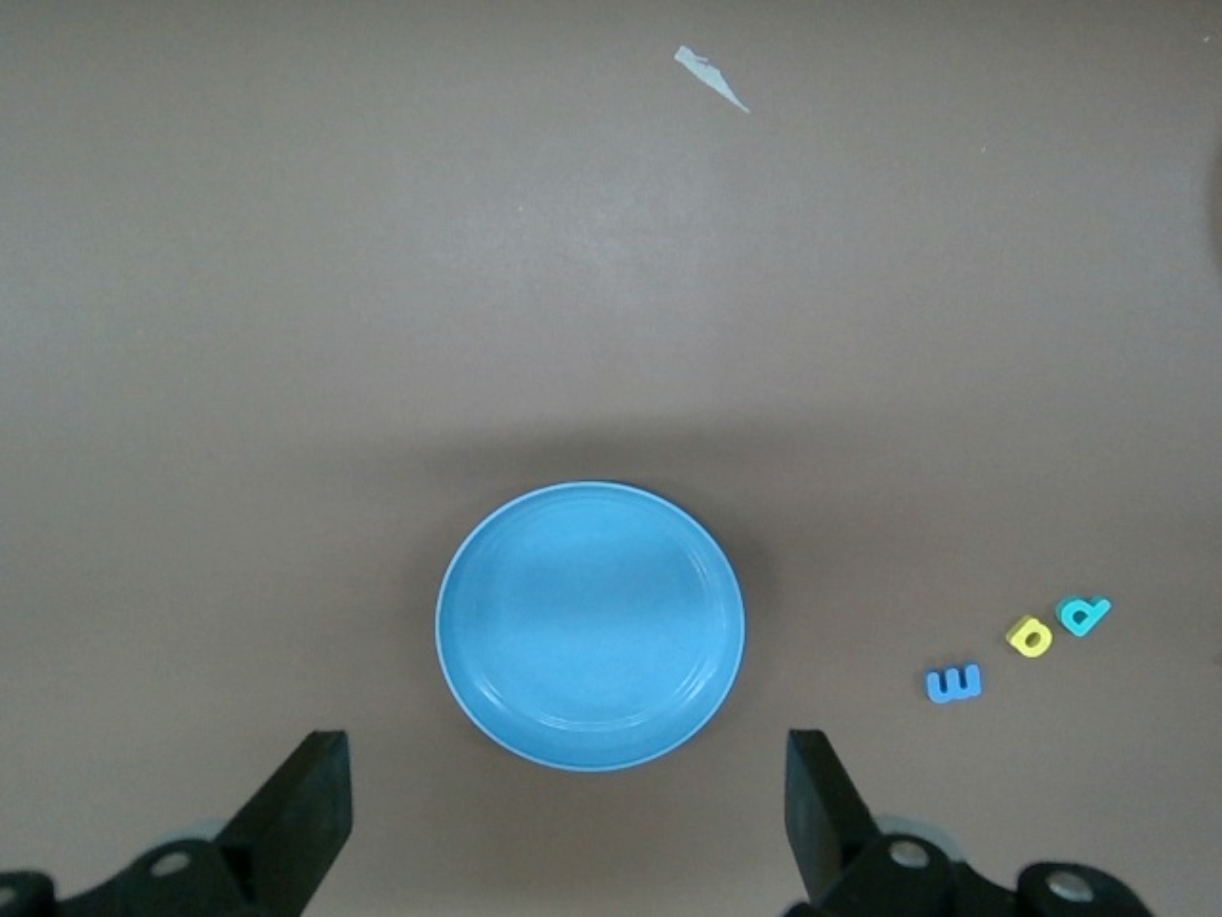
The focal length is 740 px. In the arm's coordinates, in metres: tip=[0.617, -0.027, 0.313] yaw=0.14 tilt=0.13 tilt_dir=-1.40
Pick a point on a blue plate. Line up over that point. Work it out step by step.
Blue plate: pixel (594, 625)
Going straight down, the gripper lands at: (598, 457)
Error right in the picture ≈ -0.006 m
Error up in the picture ≈ -0.111 m
Picture right, in the arm's axes = (cos(yaw), sin(yaw)) = (cos(0.14), sin(0.14)) = (0.990, 0.140)
Picture up, in the arm's axes = (-sin(yaw), cos(yaw)) = (-0.140, 0.990)
Move = error right × picture right + error up × picture up = -0.006 × (0.990, 0.140) + (-0.111) × (-0.140, 0.990) = (0.010, -0.111) m
New position = tip + move = (0.617, -0.027) + (0.010, -0.111) = (0.627, -0.138) m
Length of the move = √(0.010² + (-0.111)²) = 0.111 m
Lined up already (within 0.02 m)? 0.111 ≥ 0.02, so no
